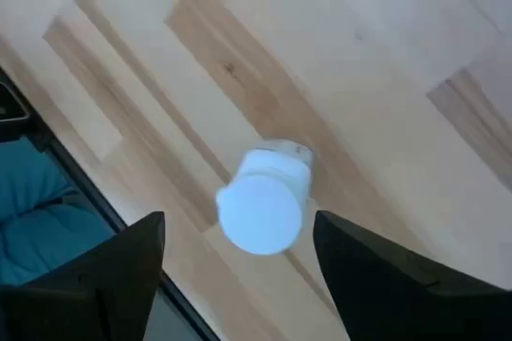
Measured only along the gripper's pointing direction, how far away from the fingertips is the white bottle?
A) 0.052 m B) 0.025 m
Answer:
B)
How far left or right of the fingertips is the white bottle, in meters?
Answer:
right 0.012 m
